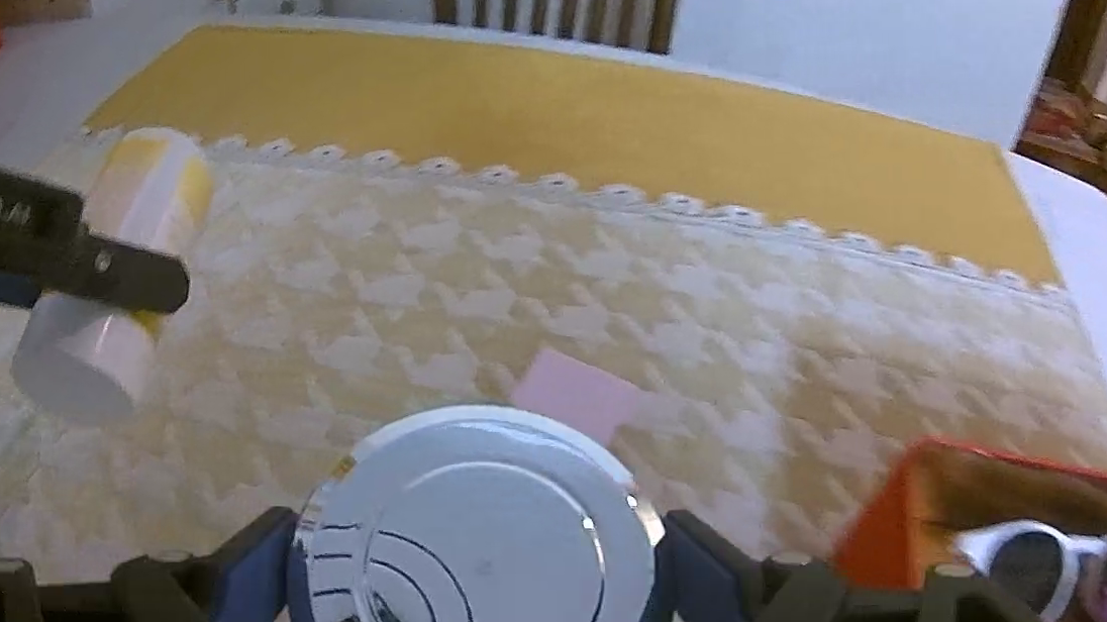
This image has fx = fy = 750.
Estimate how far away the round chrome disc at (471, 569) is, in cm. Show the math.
Actual size ≈ 6.0 cm
Endpoints: (290, 569), (656, 569)
Size in the image = 656 − 290 = 366 px
Distance from the camera = focal length × actual size ÷ size in the image = 750 × 6.0 ÷ 366 = 12.3 cm
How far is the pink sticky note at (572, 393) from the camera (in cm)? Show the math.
Actual size ≈ 4.6 cm
Endpoints: (525, 372), (632, 420)
Size in the image = √((632 − 525)² + (420 − 372)²) = 117 px
Distance from the camera = focal length × actual size ÷ size in the image = 750 × 4.6 ÷ 117 = 29.5 cm
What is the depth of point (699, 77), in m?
0.51
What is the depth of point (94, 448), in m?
0.29
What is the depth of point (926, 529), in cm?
24.9
